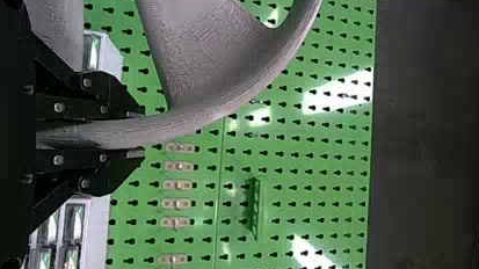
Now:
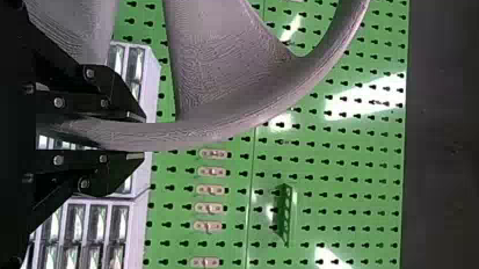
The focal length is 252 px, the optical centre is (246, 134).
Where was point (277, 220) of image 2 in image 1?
[247, 214]
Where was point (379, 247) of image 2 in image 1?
[347, 237]
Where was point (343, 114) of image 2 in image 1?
[313, 107]
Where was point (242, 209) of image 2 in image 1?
[211, 204]
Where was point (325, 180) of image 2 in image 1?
[294, 173]
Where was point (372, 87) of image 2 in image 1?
[341, 80]
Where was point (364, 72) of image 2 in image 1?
[333, 65]
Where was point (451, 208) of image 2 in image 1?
[415, 197]
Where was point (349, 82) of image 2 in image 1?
[319, 75]
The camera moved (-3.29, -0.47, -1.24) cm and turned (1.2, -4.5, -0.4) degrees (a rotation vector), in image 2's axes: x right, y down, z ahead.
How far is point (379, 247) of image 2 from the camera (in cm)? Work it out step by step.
Same point in image 1: (347, 237)
Lens distortion: small
With the camera's turn undone = (347, 237) rotated by (-1.2, 4.5, 0.4) degrees = (371, 248)
Parallax in x = 371 - 379 = -8 px, too small to triangulate
Depth by eye: about 75.1 cm
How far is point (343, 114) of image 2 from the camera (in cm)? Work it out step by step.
Same point in image 1: (313, 107)
Lens distortion: small
With the camera's turn undone = (313, 107) rotated by (-1.2, 4.5, 0.4) degrees = (335, 112)
Parallax in x = 335 - 343 = -8 px, too small to triangulate
Depth by eye: about 76.2 cm
